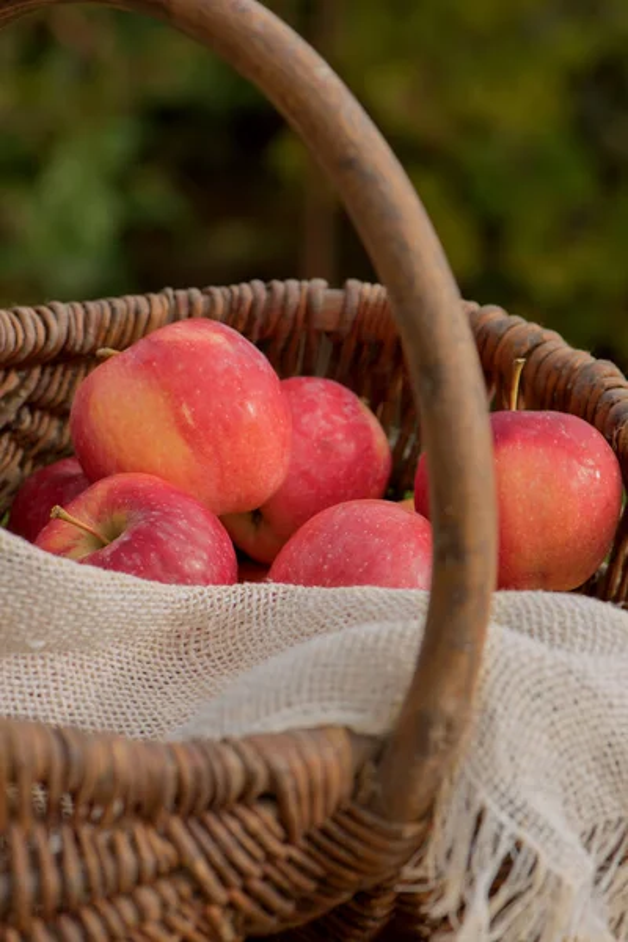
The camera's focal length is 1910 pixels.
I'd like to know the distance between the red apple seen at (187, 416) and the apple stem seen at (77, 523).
5.9 cm
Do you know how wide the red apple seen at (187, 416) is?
7.6 cm
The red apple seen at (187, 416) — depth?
65.9 cm
